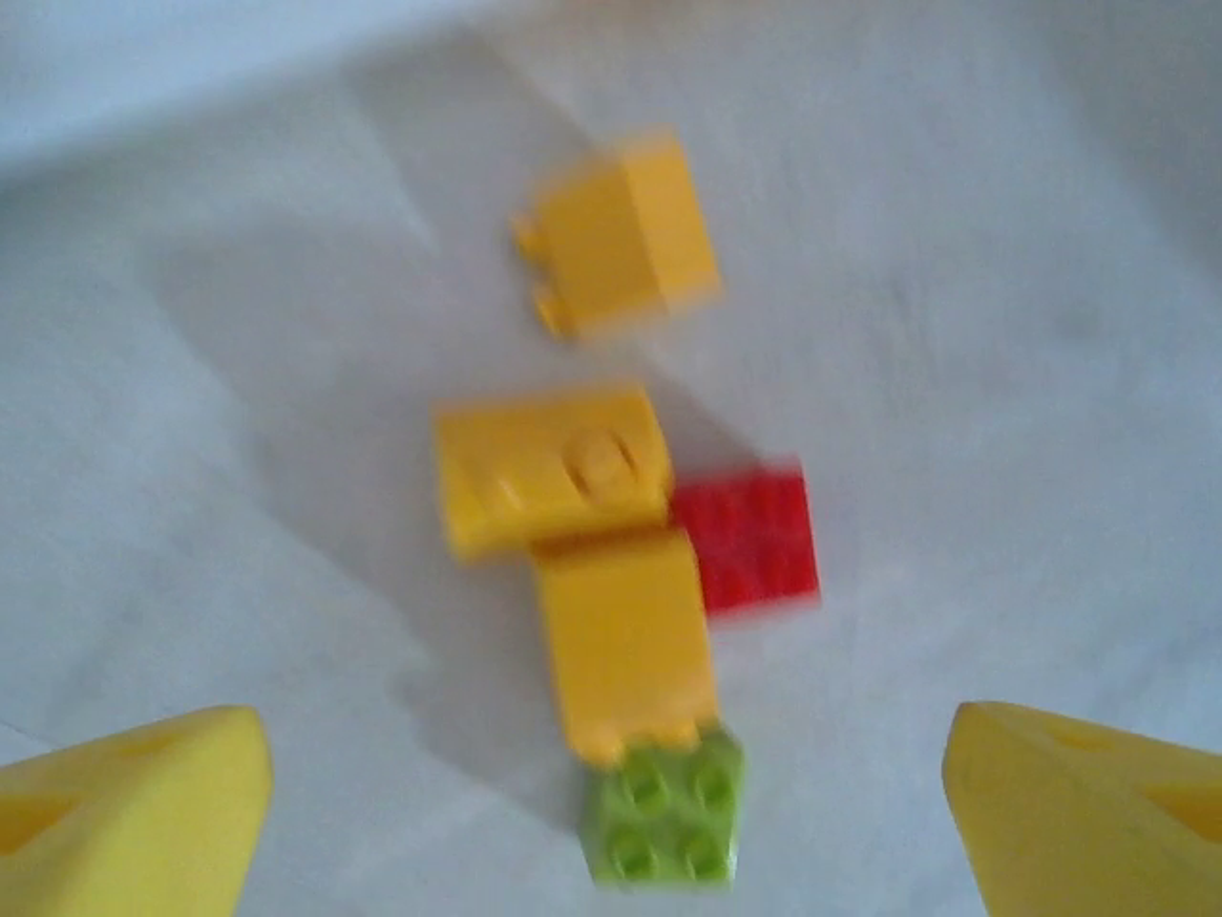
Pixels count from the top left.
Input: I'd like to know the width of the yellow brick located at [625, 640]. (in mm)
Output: approx. 32 mm
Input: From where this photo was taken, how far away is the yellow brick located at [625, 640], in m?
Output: approx. 0.149 m
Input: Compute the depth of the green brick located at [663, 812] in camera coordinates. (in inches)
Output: approx. 6.5 in
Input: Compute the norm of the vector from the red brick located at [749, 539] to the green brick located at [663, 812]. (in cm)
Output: approx. 6.3 cm
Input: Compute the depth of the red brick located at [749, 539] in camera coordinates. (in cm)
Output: approx. 16.3 cm
